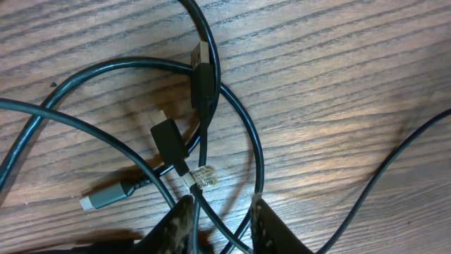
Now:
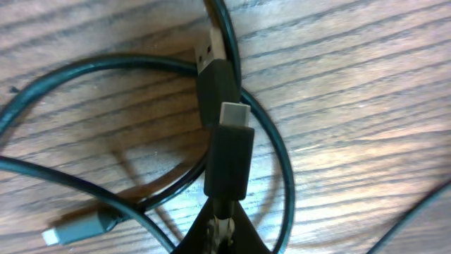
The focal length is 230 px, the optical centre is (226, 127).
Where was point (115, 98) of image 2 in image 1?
[127, 90]
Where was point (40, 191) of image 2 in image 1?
[67, 164]
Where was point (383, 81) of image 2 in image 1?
[325, 75]
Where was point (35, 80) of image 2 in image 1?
[70, 76]
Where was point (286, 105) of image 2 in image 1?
[253, 94]
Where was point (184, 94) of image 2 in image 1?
[177, 86]
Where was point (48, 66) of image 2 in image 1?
[79, 67]
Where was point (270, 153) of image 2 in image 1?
[244, 132]
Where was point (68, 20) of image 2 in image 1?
[94, 34]
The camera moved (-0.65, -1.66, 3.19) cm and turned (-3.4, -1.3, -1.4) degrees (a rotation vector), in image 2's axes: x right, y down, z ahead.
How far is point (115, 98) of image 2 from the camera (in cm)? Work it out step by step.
In image 1: (127, 90)
Lens distortion: small
With the camera's turn undone = (127, 90) rotated by (3.4, 1.3, 1.4) degrees = (133, 74)
Disparity in y = 74 - 98 = -24 px
Pixels from centre = 74 - 127 = -53 px
Depth = (focal length × move down - pixels from centre × move ahead) / disparity = (230 × (-1.66) - (-53) × 3.19) / (-24) = (-381.8 - (-169.07)) / (-24) = -212.73 / (-24) = 8.9 cm
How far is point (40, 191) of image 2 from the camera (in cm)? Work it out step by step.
In image 1: (67, 164)
Lens distortion: small
With the camera's turn undone = (67, 164) rotated by (3.4, 1.3, 1.4) degrees = (75, 146)
Disparity in y = 146 - 191 = -45 px
Pixels from centre = 146 - 127 = 19 px
Depth = (focal length × move down - pixels from centre × move ahead) / disparity = (230 × (-1.66) - 19 × 3.19) / (-45) = (-381.8 - 60.61) / (-45) = -442.41 / (-45) = 9.8 cm
